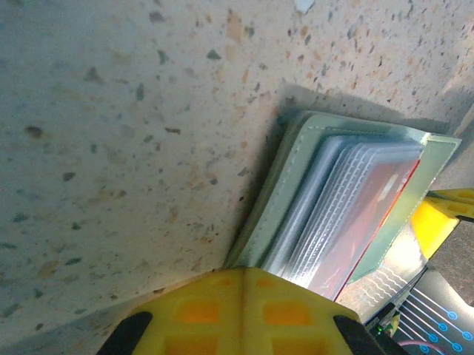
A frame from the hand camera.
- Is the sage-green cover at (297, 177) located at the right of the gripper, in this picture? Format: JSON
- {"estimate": true}
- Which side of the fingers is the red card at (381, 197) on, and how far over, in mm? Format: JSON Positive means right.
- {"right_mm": 51}
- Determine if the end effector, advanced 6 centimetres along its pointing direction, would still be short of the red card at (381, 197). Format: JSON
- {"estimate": false}
